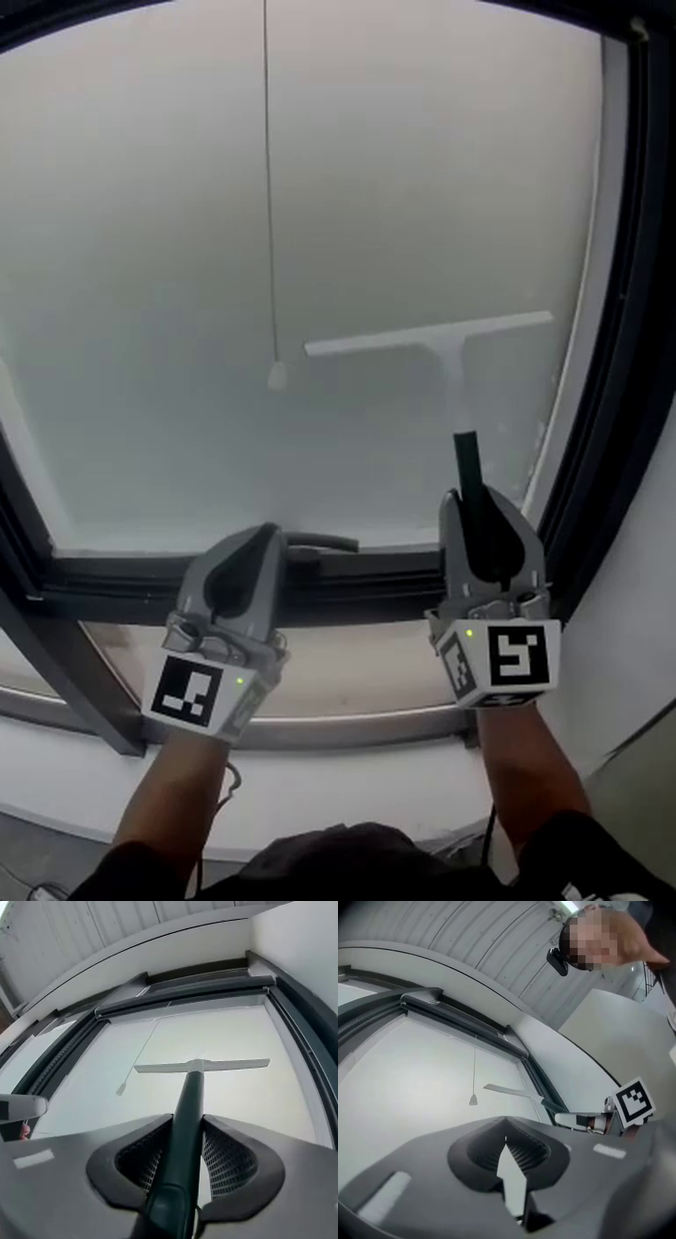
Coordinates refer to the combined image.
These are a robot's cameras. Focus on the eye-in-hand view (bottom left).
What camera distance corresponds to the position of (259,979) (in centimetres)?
36.1

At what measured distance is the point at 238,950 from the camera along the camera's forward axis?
0.76 metres

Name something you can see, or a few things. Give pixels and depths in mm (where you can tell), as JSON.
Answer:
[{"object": "handle", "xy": [183, 1123], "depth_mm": 102}, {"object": "blade", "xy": [203, 1065]}]

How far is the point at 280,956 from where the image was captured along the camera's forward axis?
1.106 ft

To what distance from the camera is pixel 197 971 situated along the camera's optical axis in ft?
3.17

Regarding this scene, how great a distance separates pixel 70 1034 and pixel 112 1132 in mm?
673

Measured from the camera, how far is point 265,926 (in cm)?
35.2

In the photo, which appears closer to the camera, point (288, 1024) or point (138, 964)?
point (288, 1024)

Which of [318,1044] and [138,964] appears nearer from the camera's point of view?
[318,1044]

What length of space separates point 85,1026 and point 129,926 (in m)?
1.29

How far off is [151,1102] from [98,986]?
1626 mm

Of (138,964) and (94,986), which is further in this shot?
(94,986)

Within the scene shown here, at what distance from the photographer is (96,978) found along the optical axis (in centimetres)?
130.2

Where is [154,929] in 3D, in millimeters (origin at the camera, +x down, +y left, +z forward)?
(-1147, 162, 852)

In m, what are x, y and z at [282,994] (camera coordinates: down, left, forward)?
(-0.213, -0.326, 0.297)

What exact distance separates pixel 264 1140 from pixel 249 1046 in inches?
13.43

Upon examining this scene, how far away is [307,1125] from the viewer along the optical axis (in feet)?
0.59

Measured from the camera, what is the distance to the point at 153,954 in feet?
3.25
